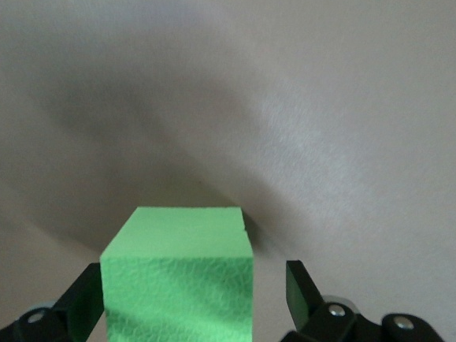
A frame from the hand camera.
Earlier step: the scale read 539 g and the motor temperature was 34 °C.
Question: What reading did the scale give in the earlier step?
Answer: The scale read 539 g.

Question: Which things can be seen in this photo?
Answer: A green block, two black gripper fingers with screws, and a plain pale surface are in view.

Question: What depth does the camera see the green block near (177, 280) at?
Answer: 11.9 centimetres

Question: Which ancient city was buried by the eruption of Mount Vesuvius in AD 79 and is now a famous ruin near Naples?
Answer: Pompeii

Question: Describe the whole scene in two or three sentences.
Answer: A green block with a textured front face sits between two black gripper fingers at the bottom of the view. Behind it is a plain, greyish surface with a soft dark shadow across the upper left.

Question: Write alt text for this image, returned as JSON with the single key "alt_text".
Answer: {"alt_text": "A green block between the black fingers of a gripper, against a plain greyish surface with a soft shadow."}

